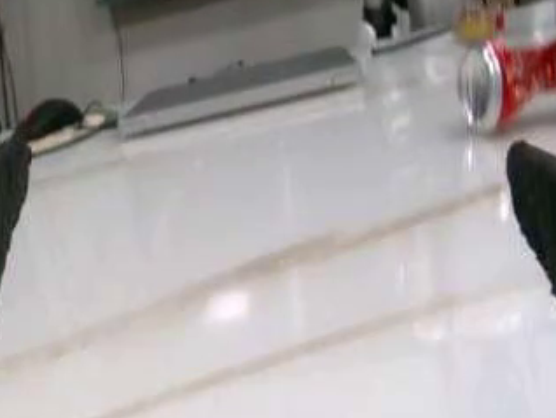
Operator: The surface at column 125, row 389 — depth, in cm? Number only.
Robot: 28.0
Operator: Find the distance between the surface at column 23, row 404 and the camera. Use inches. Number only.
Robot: 11.1
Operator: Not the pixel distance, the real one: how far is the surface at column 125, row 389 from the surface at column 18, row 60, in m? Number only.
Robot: 2.567
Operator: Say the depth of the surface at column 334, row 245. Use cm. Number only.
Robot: 36.4
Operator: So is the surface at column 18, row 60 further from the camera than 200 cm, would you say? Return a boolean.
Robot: True
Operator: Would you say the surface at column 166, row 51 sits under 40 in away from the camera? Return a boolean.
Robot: False
